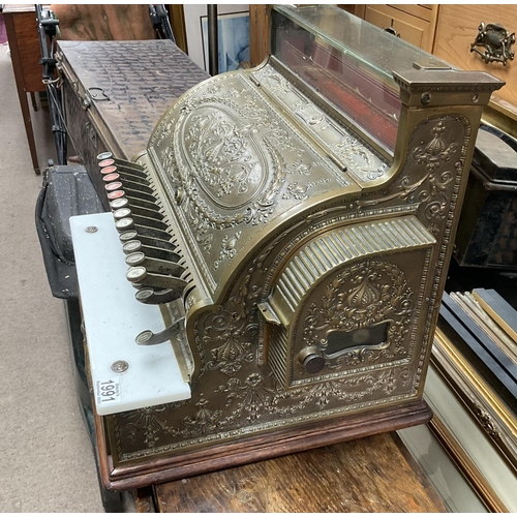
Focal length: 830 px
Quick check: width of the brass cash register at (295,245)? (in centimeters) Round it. That'd be about 52 cm.
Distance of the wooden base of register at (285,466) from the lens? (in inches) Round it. Roughly 38 in from the viewpoint.
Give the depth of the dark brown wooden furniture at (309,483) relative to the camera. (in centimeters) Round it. About 95 cm.
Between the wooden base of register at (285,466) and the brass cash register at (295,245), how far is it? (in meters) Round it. Roughly 0.28 m in a straight line.
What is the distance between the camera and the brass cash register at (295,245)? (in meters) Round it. Around 0.85 m.
